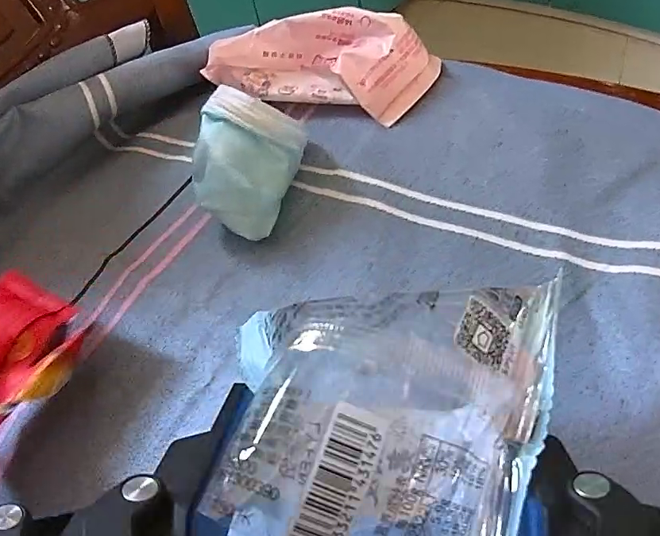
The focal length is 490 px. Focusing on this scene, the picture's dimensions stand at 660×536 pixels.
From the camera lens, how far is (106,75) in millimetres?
278

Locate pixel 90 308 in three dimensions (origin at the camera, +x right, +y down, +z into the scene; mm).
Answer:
(-117, 19, 217)

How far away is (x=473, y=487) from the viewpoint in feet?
0.30

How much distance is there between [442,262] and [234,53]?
0.18 m

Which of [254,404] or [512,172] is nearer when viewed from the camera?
[254,404]

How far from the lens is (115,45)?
0.949 ft

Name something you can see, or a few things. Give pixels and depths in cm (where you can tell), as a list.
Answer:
- pink plastic bag (329, 60): 26.4 cm
- crumpled light-blue packet (245, 175): 20.7 cm
- clear plastic wrapper (400, 390)

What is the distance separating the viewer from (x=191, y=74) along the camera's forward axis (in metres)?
0.31

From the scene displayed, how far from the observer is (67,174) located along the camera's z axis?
0.30 m

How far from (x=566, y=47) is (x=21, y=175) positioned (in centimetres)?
128.1

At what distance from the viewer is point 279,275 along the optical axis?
0.673ft

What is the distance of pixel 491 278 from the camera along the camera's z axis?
17.9cm

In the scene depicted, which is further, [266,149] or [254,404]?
[266,149]

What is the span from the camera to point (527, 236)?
0.611ft

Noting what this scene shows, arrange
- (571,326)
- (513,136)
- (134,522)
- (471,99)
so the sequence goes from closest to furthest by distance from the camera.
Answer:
(134,522) → (571,326) → (513,136) → (471,99)

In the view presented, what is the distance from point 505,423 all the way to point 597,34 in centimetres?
143.9

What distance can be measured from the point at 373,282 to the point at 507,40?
1.23 meters

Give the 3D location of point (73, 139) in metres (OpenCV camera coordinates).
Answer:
(-0.167, -0.082, 0.278)
